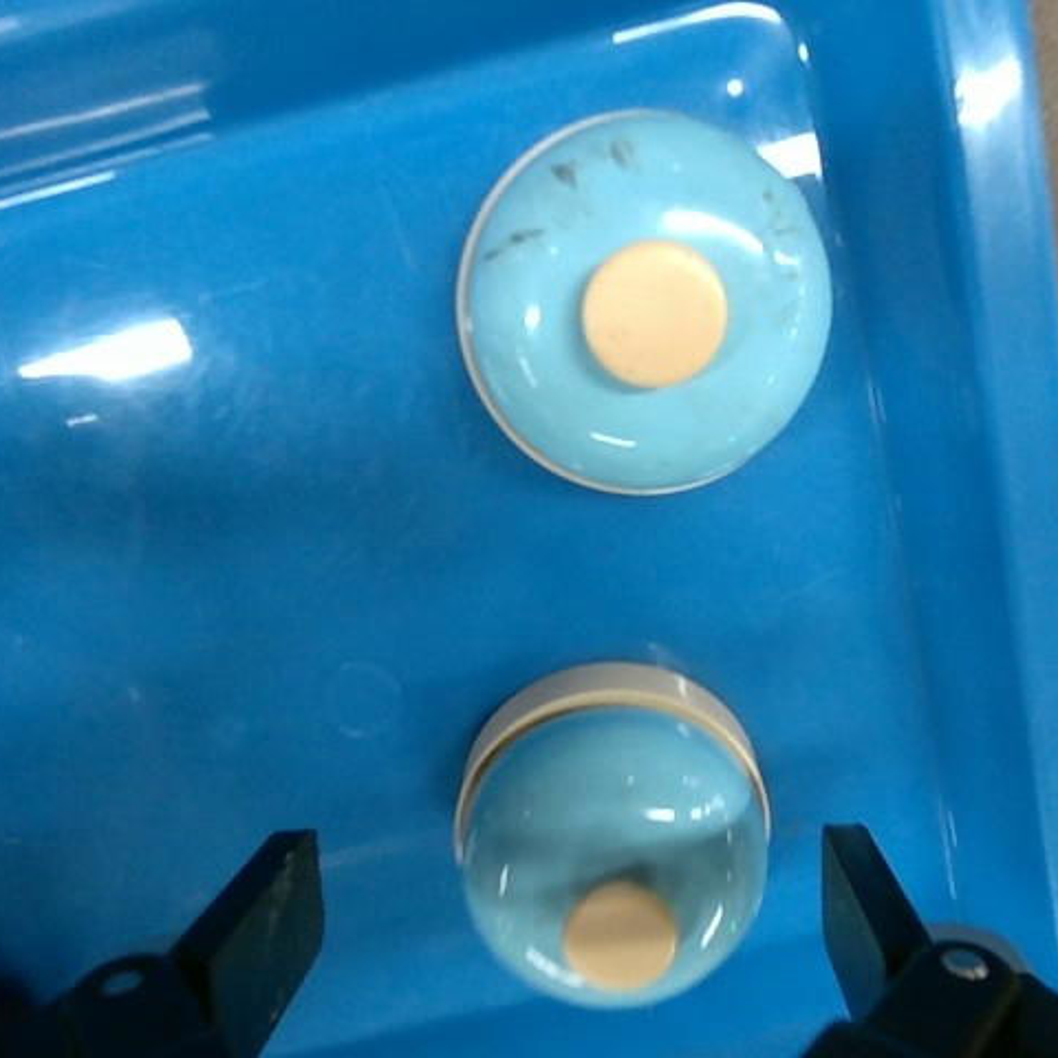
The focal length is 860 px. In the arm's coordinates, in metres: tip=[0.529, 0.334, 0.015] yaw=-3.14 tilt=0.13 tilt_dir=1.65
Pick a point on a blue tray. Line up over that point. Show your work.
Blue tray: pixel (241, 560)
Spot straight below the gripper: (570, 843)
Offset right in the image: about -0.065 m
Offset up in the image: about 0.052 m
Image right, in the arm's axes = (cos(yaw), sin(yaw)) = (cos(-3.14), sin(-3.14)) = (-1.000, -0.002)
Image up, in the arm's axes = (-sin(yaw), cos(yaw)) = (0.002, -1.000)
Move = offset right * image right + offset up * image up = -0.065 * (-1.000, -0.002) + 0.052 * (0.002, -1.000) = (0.065, -0.052) m
New position = tip + move = (0.529, 0.334) + (0.065, -0.052) = (0.594, 0.282) m
Distance to move = sqrt(0.065^2 + (-0.052)^2) = 0.083 m
Lined up already (within 0.02 m)? 0.083 >= 0.02, so no
